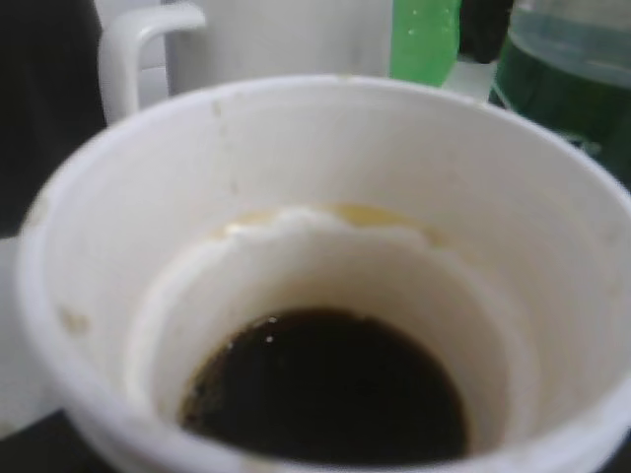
Operator: Check whether the distance from the camera to the point at (534,190) is below 6.4 centimeters. Write 1 for yes and 0 for no.
Robot: 0
Operator: Of the point at (277,58) and the point at (567,102), which lies nearer to the camera? Answer in a sentence.
Robot: Of the two, the point at (277,58) and the point at (567,102), the one nearest the camera is the point at (567,102).
Operator: What distance is the point at (11,236) from the camera at? Answer in a sentence.
Robot: Relative to the camera, the point at (11,236) sits at a depth of 17.4 centimeters.
Operator: Where along the depth axis is the point at (587,235), counting from the camera? Answer in a sentence.
Robot: The point at (587,235) lies at roughly 7.5 centimeters from the camera.
